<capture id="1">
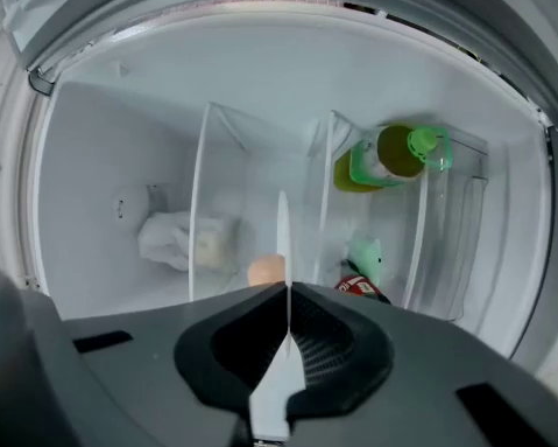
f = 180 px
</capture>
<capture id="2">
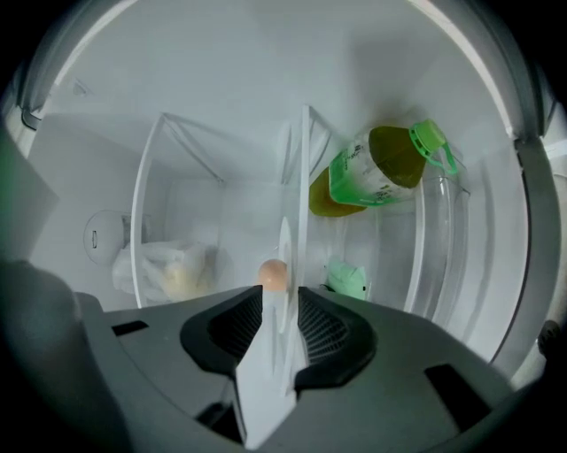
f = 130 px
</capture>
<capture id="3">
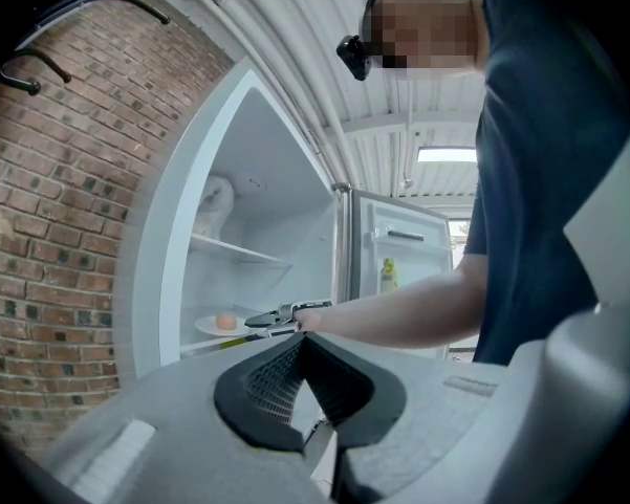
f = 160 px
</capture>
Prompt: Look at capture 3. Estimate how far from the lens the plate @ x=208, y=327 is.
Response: 30.4 cm

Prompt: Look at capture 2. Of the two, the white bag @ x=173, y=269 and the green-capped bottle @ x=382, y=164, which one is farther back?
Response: The white bag

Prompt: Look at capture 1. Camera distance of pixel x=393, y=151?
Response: 21.8 cm

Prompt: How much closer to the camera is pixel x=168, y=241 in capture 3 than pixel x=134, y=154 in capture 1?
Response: 22.5 cm

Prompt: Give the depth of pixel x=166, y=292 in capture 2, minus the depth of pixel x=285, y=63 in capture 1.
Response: 7.6 cm

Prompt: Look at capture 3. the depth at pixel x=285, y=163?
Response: 36.2 cm

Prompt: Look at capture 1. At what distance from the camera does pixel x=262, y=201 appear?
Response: 54.3 cm

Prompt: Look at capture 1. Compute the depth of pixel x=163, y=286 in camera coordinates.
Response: 43.7 cm

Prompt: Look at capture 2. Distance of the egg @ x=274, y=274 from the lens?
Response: 14.1 cm

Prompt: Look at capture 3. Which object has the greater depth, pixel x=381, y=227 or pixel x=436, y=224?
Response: Pixel x=436, y=224

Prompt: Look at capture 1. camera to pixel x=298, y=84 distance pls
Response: 18.4 cm

